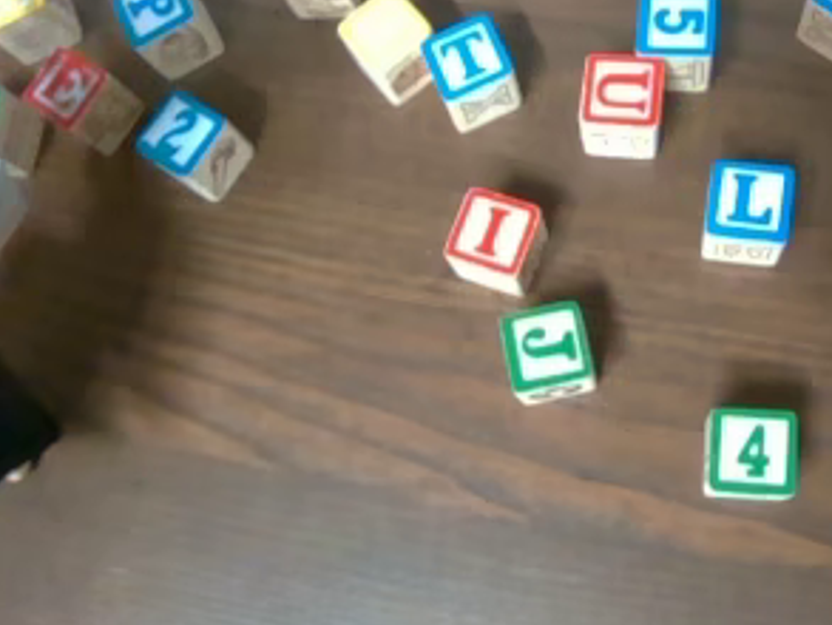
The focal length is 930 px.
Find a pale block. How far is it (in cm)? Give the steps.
Location: (384, 29)
Edge pixels: (362, 7), (428, 85)
Apparent span = √((428 − 362)² + (85 − 7)²) = 102 px
Real span ≈ 4.0 cm
Depth = focal length × real span ÷ apparent span = 930 × 4.0 ÷ 102 = 36.5 cm
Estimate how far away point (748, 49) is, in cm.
38.5
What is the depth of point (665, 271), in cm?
37.1
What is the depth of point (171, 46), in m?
0.394
